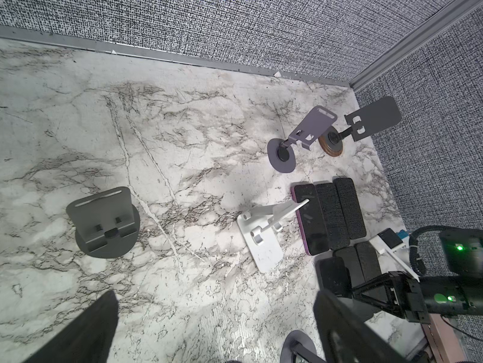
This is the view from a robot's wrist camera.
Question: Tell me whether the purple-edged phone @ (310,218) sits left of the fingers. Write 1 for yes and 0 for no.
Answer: 0

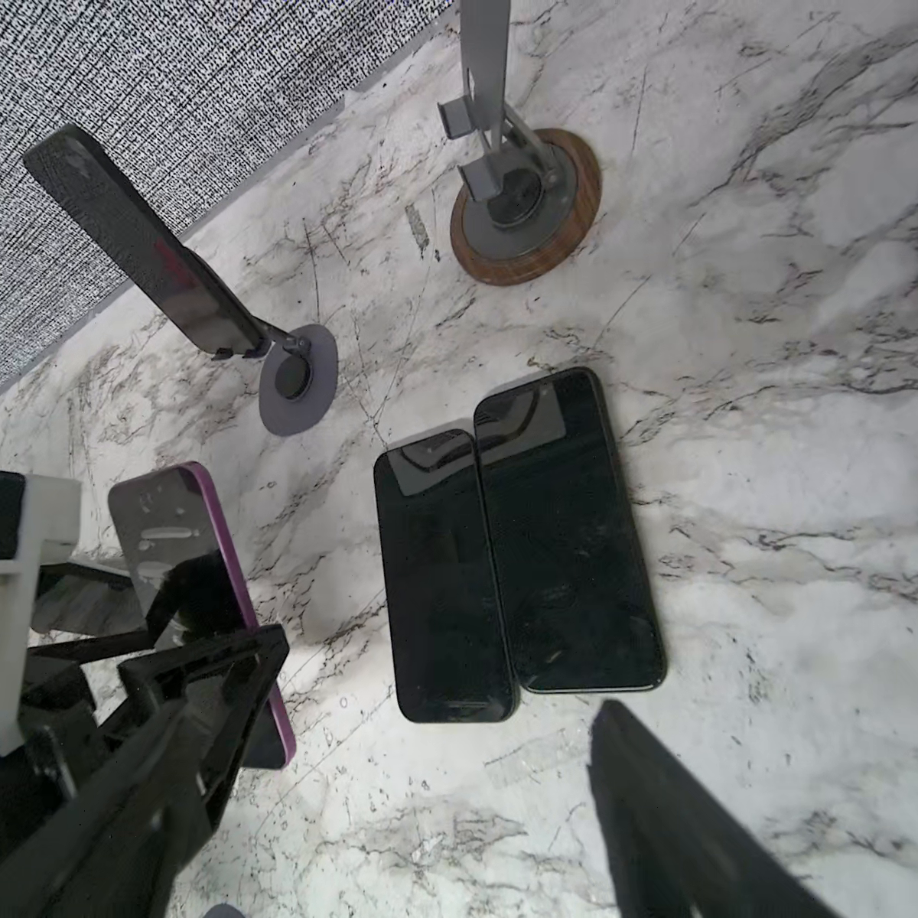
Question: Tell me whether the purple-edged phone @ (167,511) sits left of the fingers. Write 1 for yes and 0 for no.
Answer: 1

